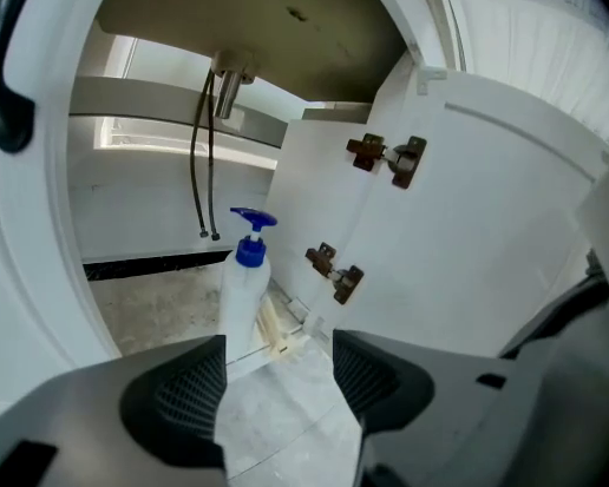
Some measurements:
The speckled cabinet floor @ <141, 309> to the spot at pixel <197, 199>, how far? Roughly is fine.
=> approx 30 cm
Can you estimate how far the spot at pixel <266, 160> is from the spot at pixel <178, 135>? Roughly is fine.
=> Just about 29 cm.
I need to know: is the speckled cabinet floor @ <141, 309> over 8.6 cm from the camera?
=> yep
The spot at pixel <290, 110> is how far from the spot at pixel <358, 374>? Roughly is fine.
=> Estimated: 63 cm.
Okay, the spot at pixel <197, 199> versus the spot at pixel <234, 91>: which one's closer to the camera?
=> The spot at pixel <234, 91> is nearer.
